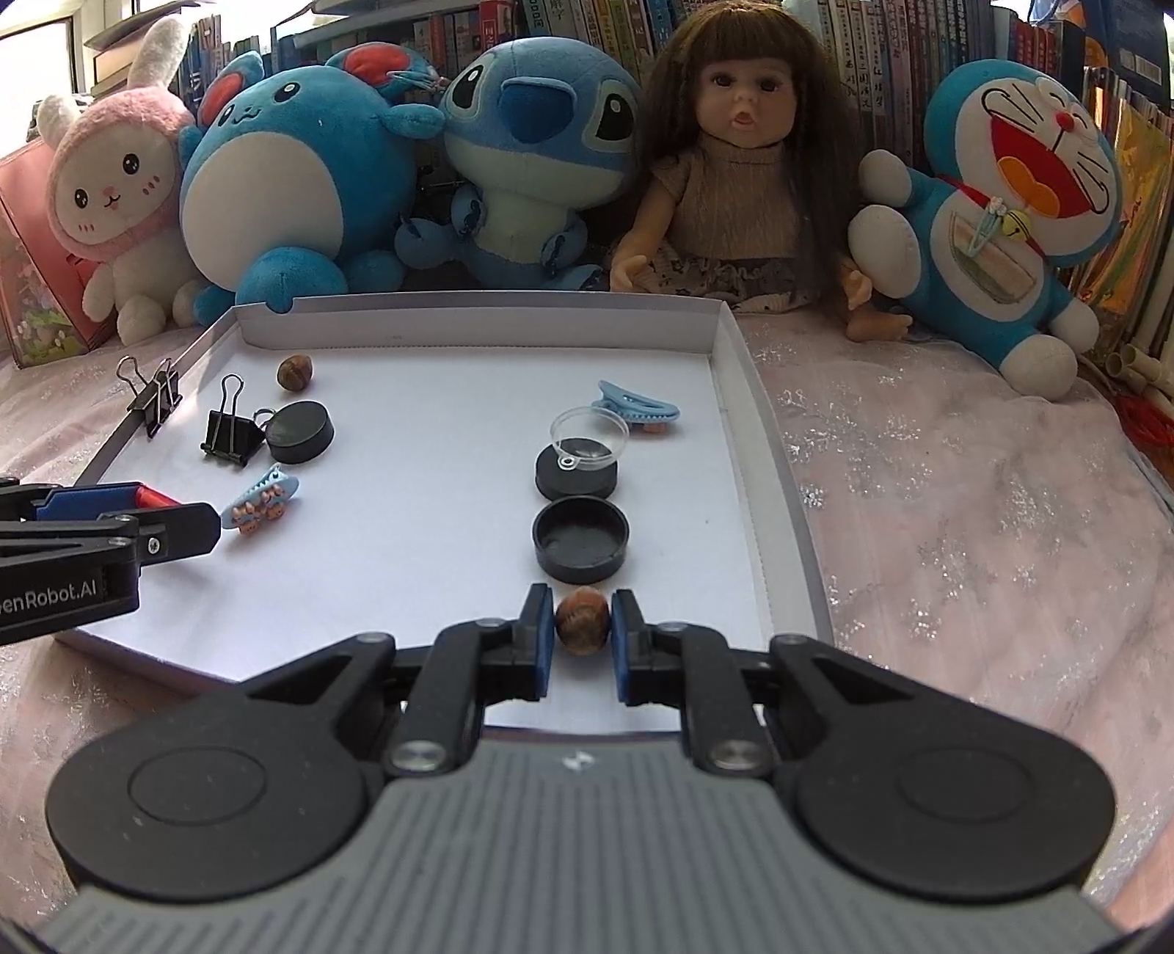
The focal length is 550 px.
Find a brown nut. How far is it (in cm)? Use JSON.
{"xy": [582, 621], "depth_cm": 15.9}
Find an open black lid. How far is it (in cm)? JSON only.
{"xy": [582, 540], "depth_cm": 19.3}
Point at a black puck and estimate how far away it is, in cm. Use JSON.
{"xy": [299, 431], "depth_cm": 23.1}
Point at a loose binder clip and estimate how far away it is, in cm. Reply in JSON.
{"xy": [232, 434], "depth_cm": 22.6}
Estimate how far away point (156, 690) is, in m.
0.137
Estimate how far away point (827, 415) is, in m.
0.255
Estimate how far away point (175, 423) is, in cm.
24.1
